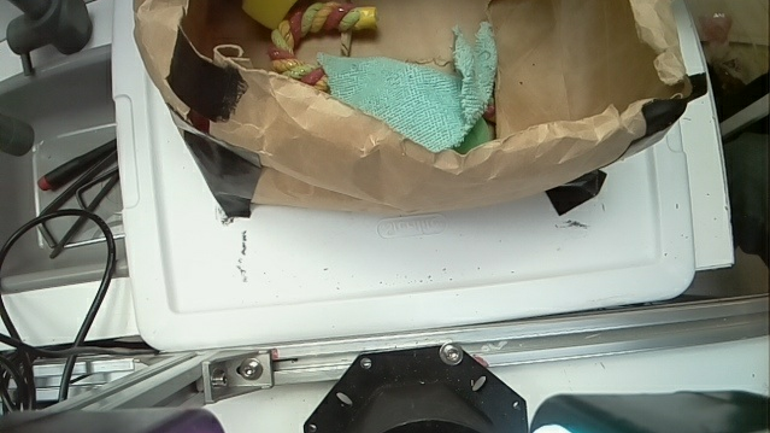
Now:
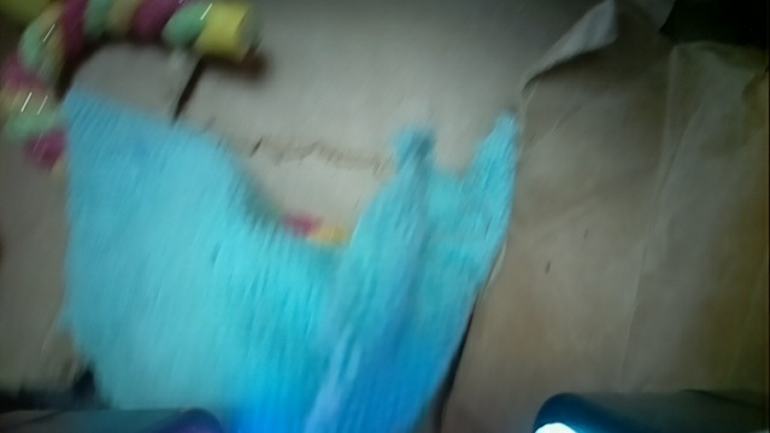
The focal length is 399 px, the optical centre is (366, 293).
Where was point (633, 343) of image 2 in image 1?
[570, 104]
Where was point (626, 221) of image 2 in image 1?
[549, 53]
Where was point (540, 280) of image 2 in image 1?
[518, 88]
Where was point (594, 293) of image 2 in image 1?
[545, 87]
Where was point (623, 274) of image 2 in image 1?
[555, 76]
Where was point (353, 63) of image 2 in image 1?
[412, 22]
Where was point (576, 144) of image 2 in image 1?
[516, 27]
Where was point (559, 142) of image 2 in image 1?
[509, 28]
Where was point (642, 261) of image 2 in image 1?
[562, 67]
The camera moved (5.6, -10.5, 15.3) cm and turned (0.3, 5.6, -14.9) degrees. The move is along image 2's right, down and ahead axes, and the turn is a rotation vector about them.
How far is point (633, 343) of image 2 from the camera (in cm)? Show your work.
Same point in image 1: (570, 104)
Lens distortion: too large to triangulate
Estimated depth ≈ 12.0 cm
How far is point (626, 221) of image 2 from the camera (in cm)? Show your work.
Same point in image 1: (549, 53)
Lens distortion: too large to triangulate
Estimated depth ≈ 11.7 cm
